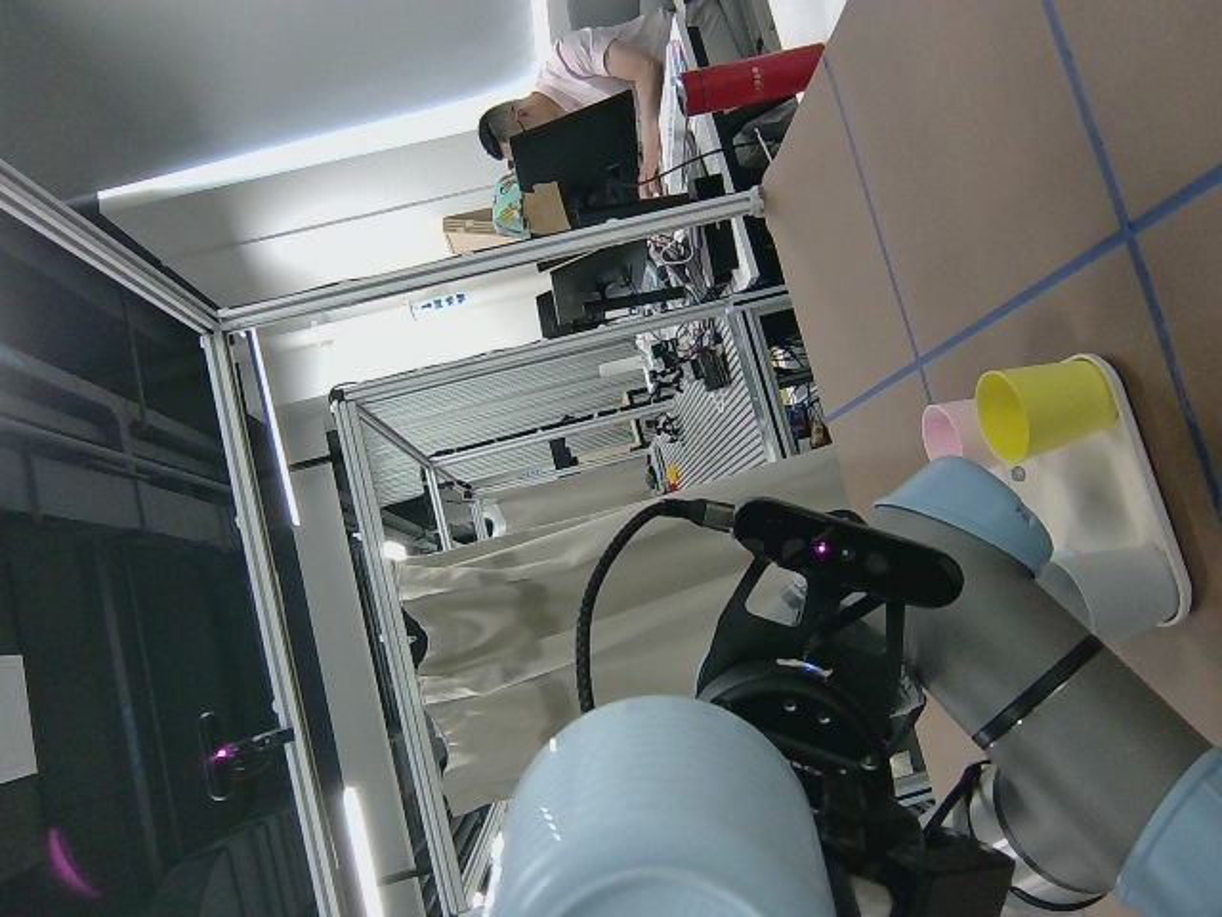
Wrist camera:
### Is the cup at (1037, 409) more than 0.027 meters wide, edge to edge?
yes

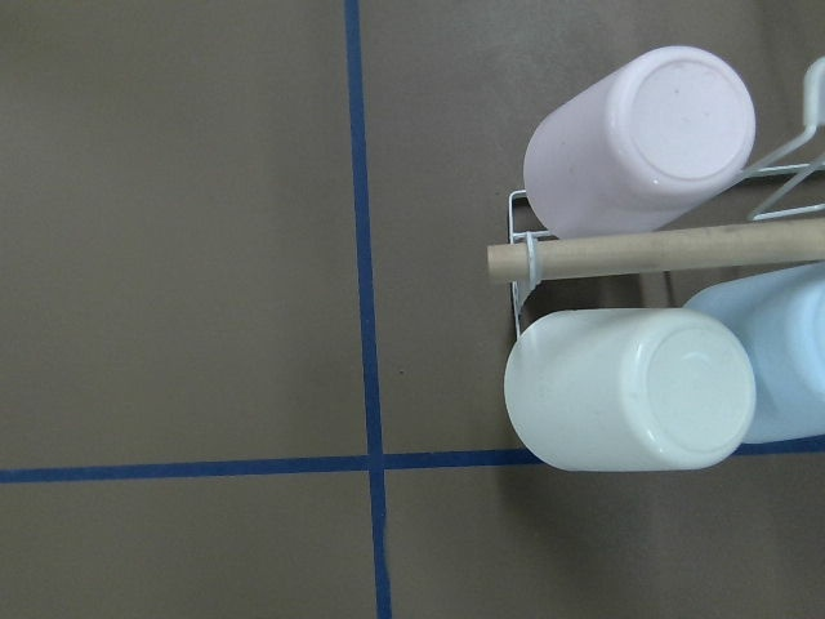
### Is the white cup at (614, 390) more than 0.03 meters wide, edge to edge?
yes

